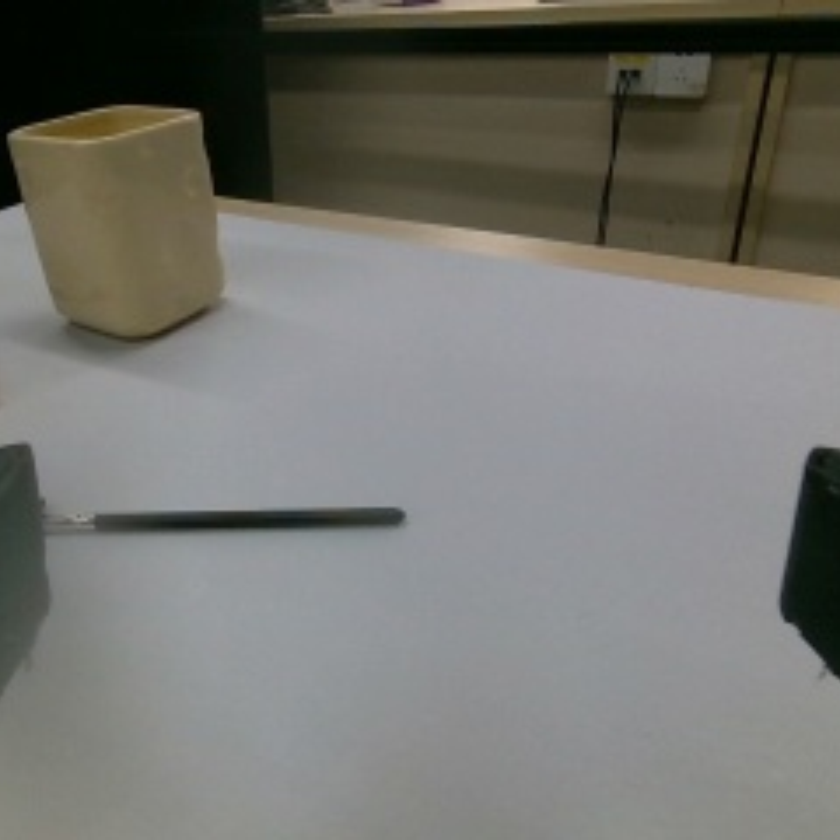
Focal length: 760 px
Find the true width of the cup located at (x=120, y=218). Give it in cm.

10.1

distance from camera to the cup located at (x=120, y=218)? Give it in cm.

38.5

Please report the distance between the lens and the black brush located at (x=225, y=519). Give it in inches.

11.1

